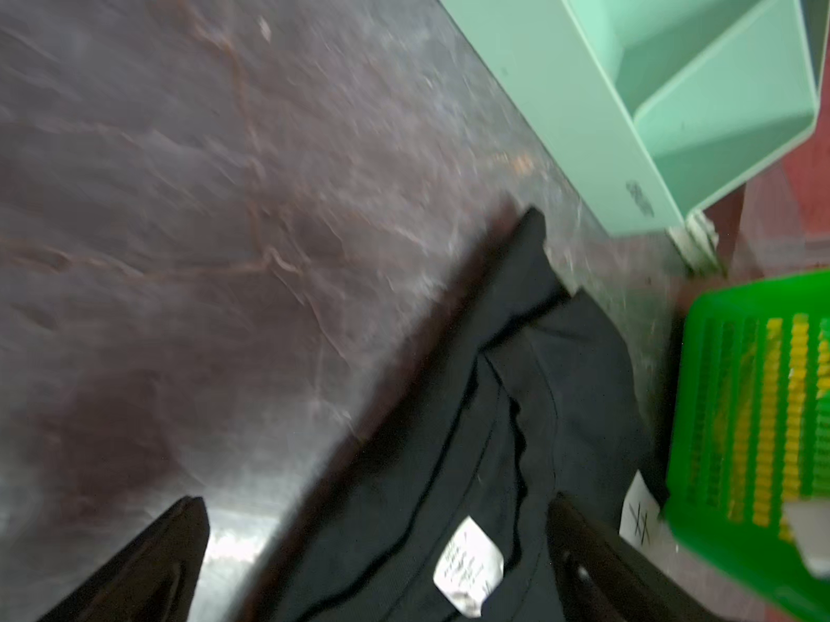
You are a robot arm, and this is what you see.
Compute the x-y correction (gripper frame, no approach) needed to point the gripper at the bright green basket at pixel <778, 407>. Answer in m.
right: 0.282; down: 0.079
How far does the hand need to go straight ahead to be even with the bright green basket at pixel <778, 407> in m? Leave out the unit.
0.128
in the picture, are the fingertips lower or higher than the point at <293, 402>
lower
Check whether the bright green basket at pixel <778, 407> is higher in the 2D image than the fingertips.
yes
